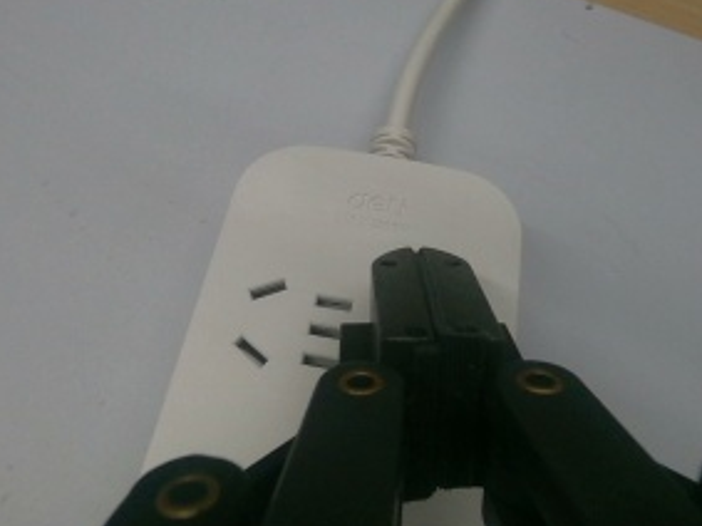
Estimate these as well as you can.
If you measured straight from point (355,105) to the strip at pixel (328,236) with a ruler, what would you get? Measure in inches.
Around 2.9 in.

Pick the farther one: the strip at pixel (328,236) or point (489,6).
Point (489,6) sits farther back.

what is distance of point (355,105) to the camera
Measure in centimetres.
17.4 cm.

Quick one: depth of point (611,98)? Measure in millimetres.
I'd say 179 mm.

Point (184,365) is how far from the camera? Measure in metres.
Its depth is about 0.105 m.

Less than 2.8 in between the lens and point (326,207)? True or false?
false

